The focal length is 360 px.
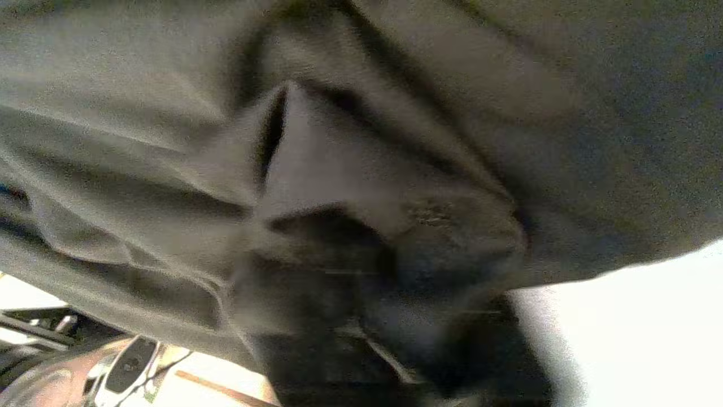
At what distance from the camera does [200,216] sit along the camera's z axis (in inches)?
4.44

